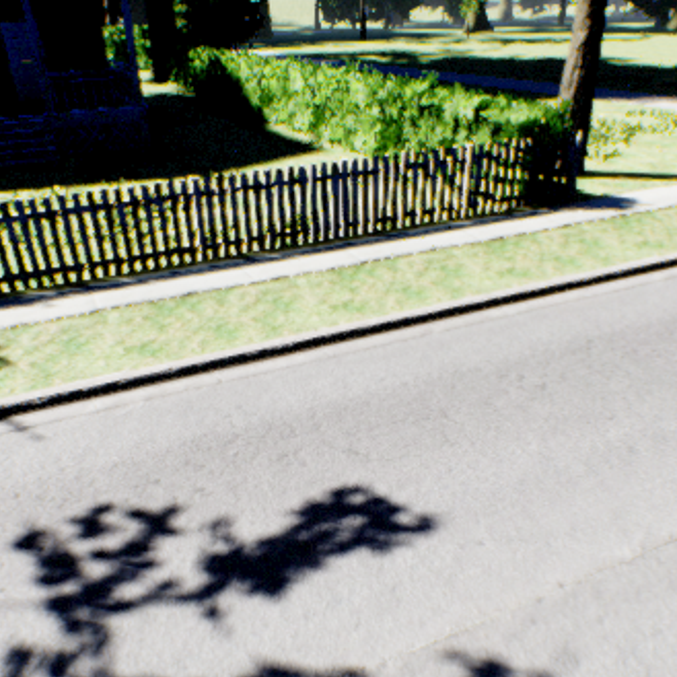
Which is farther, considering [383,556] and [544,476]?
[544,476]

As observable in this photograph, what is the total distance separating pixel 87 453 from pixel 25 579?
1.62m

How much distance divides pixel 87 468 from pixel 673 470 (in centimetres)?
517

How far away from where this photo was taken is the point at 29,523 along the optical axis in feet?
16.7

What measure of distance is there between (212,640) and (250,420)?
8.97 ft

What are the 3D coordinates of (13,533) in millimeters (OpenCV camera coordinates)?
(-2587, 1562, 4985)

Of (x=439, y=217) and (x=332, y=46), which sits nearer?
(x=439, y=217)

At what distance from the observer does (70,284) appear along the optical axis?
9.76 m

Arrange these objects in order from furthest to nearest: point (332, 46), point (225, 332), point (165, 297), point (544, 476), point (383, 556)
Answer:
point (332, 46) → point (165, 297) → point (225, 332) → point (544, 476) → point (383, 556)

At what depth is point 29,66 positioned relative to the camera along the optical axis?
2299cm

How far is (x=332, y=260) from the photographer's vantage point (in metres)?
10.6

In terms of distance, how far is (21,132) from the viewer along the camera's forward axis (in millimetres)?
18416

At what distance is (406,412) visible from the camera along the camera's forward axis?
21.6 ft

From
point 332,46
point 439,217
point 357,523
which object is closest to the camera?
point 357,523

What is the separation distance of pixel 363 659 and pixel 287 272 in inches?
274

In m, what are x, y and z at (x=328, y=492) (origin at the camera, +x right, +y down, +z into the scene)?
(-0.09, 1.32, 5.41)

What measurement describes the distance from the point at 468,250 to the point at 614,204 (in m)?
4.11

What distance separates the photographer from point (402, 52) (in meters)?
56.6

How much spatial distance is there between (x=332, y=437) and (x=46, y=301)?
17.1 ft

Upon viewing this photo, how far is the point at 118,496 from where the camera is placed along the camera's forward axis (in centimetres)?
540

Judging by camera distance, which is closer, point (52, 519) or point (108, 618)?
point (108, 618)

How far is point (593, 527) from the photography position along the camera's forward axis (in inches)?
196

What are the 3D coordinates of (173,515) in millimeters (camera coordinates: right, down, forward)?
(-1346, 1456, 5168)
